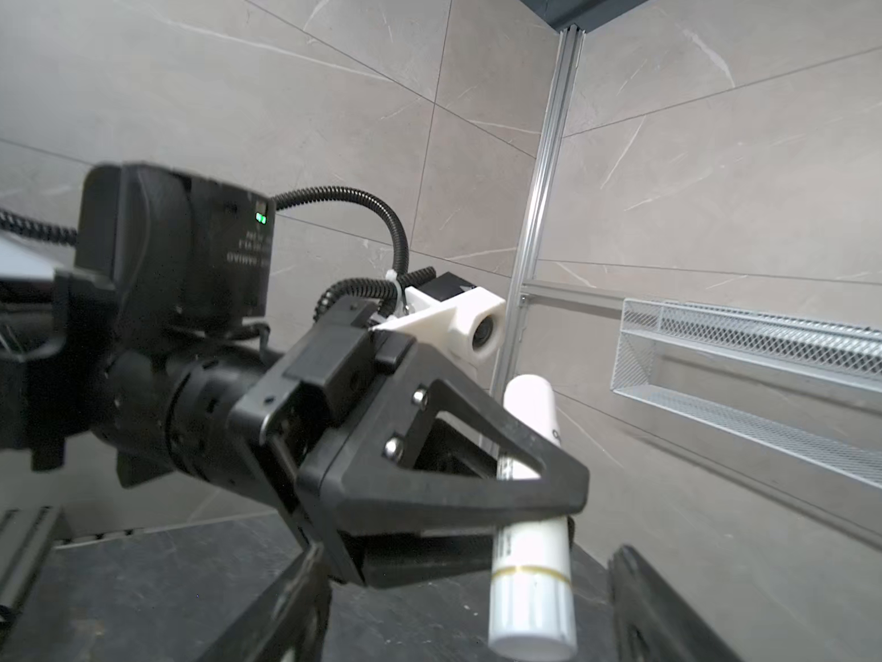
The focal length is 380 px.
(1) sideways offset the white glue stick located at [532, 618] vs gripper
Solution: Right: 0.018 m.
